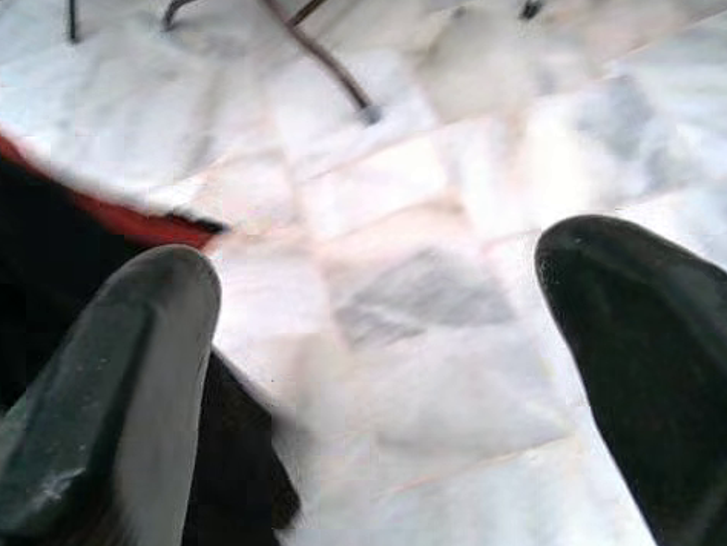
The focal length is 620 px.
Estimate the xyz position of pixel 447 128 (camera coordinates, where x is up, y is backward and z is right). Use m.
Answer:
(0.248, -1.089, 0.142)

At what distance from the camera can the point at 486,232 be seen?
3.142 feet

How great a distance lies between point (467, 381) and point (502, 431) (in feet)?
0.267

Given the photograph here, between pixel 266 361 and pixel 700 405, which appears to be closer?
pixel 700 405

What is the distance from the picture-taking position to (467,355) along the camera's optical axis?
854 mm

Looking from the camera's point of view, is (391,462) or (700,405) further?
(391,462)

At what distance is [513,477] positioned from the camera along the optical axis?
755mm

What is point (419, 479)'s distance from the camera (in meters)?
0.771

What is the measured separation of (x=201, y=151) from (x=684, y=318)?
45.98 inches

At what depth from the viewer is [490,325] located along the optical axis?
873mm

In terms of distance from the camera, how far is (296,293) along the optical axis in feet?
3.119

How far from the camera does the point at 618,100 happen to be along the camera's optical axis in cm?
106.0

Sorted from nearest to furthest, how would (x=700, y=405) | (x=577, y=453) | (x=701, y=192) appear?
1. (x=700, y=405)
2. (x=577, y=453)
3. (x=701, y=192)

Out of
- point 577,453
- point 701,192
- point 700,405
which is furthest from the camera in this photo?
point 701,192

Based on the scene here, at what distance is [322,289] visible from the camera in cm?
94.8

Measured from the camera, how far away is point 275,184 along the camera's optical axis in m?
1.084

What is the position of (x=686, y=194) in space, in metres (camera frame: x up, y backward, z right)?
(0.114, -0.940, 0.470)

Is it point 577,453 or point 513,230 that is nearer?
point 577,453

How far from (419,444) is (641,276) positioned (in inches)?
29.67

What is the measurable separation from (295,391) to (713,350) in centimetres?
82.4

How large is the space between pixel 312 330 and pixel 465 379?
0.234 meters

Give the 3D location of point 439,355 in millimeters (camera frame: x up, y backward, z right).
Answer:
(-115, -861, 104)

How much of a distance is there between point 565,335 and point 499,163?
0.964 m
